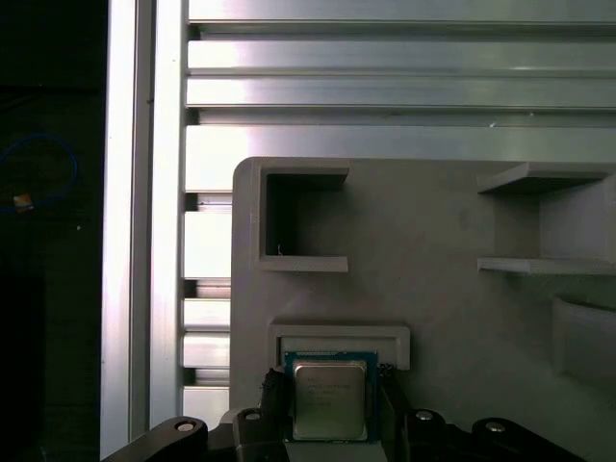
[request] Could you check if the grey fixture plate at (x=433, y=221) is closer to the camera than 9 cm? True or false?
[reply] false
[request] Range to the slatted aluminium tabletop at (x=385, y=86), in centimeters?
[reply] It's roughly 18 cm from the lens.
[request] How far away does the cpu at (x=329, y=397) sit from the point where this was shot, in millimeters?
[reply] 145 mm or so.
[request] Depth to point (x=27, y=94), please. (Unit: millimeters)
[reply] Maybe 1040 mm.
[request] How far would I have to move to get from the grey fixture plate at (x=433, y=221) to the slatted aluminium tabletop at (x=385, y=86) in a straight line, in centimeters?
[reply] It's about 7 cm.
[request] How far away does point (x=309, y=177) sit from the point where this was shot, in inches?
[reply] Around 6 in.
